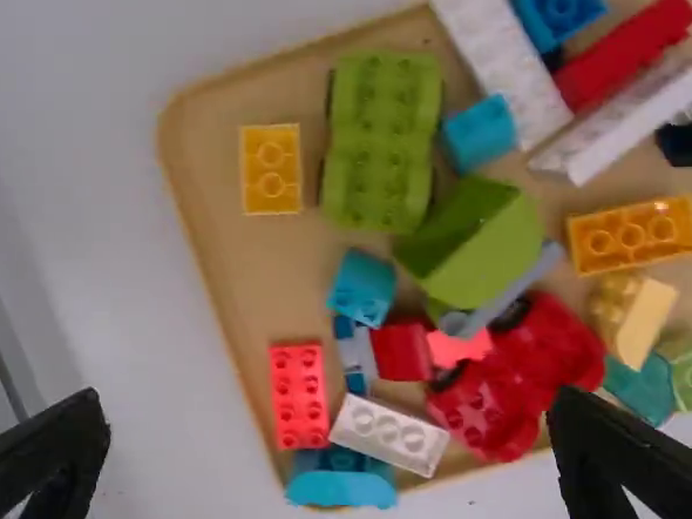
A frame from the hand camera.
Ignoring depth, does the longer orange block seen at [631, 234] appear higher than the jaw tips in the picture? Yes.
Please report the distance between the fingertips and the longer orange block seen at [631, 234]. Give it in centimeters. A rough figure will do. Approximately 22cm.
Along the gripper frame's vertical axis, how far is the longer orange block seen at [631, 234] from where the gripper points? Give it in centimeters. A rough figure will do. 3cm down.
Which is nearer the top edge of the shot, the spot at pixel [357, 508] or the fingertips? The fingertips.
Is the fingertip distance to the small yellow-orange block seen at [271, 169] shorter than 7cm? No.
